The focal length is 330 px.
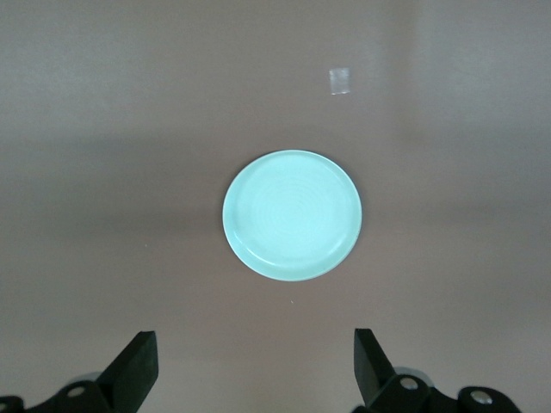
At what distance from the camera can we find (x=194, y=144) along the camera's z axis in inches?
16.99

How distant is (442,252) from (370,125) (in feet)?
0.71

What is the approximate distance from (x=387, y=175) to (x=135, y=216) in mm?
350

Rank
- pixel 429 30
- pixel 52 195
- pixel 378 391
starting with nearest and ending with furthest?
pixel 378 391, pixel 429 30, pixel 52 195

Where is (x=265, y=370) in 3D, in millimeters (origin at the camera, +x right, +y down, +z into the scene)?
(-21, 264, 546)

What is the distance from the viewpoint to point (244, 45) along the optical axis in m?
0.40

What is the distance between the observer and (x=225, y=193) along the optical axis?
453 mm

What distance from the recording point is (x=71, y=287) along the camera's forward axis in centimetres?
49.6

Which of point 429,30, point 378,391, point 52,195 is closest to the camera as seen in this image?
point 378,391

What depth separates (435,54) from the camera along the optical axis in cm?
40.0

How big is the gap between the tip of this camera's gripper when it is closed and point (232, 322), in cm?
37.5

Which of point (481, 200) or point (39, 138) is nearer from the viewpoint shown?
point (39, 138)

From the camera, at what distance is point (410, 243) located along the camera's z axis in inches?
18.84

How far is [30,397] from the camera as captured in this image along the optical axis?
55.7 centimetres

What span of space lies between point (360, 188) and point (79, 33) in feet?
1.29

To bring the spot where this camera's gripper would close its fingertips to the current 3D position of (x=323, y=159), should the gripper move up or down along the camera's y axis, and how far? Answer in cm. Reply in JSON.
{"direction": "up", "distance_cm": 12.8}

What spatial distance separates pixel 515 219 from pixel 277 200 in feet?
1.11

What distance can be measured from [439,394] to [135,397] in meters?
0.11

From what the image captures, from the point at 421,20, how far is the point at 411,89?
7.8 centimetres

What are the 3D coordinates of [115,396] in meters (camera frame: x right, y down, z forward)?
(-0.056, 0.064, 0.114)

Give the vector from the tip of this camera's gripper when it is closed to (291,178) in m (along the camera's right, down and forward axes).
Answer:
(0.028, -0.104, 0.280)

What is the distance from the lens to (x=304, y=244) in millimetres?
474

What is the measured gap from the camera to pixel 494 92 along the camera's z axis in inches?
16.32

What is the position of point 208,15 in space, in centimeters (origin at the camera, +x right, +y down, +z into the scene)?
(-8.1, -22.7, 38.5)

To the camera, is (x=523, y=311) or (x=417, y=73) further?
(x=523, y=311)

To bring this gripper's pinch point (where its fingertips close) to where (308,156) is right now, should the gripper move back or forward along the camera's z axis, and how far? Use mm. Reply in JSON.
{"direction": "forward", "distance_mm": 271}

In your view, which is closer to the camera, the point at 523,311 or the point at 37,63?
the point at 37,63
